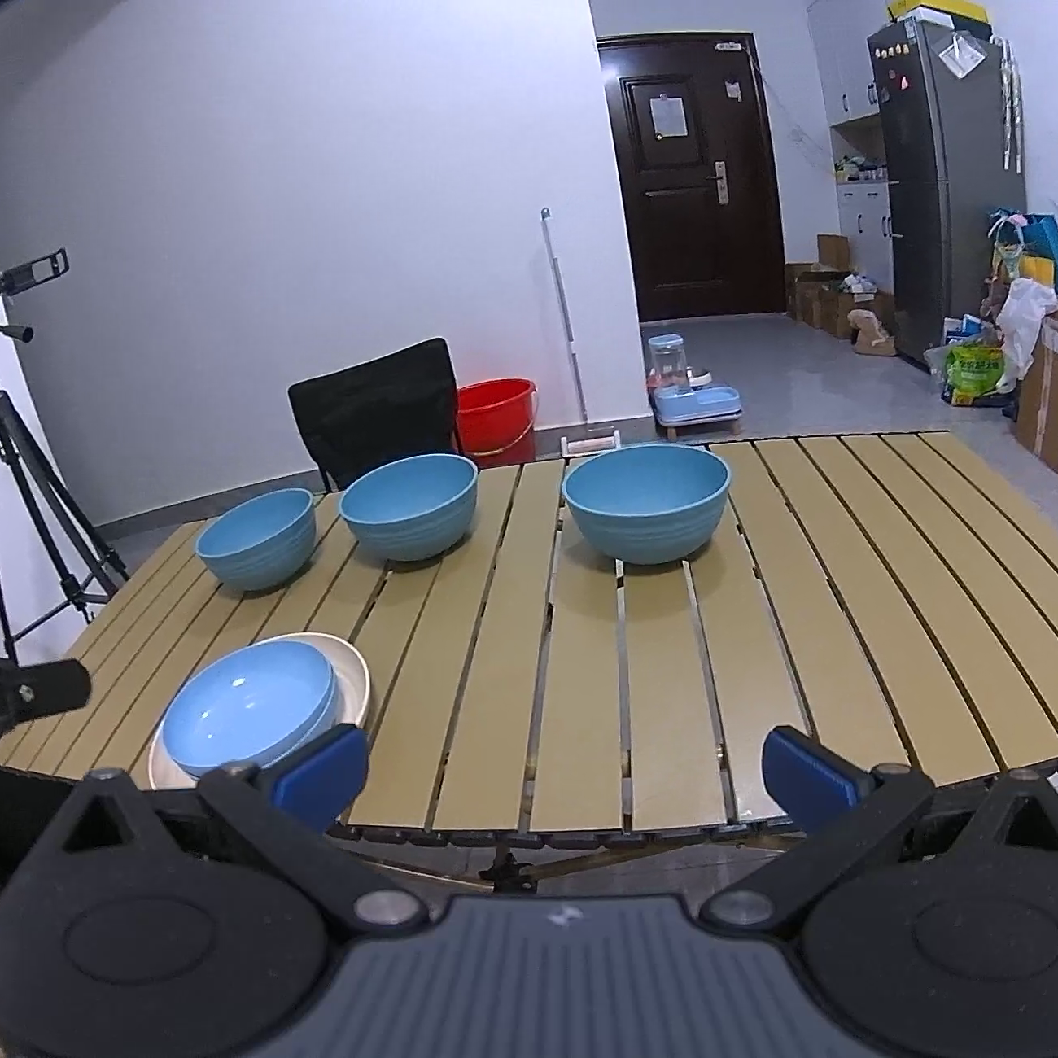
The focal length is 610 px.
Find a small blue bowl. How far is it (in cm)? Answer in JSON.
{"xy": [418, 526], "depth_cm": 54.5}
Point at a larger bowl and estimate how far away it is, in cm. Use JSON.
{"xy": [269, 548], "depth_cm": 55.4}
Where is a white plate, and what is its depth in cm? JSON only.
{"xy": [351, 670], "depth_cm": 44.0}
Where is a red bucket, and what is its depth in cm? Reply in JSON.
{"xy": [495, 413], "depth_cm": 172.2}
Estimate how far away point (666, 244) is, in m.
3.537
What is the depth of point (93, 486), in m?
2.209
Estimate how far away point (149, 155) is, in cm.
138.8
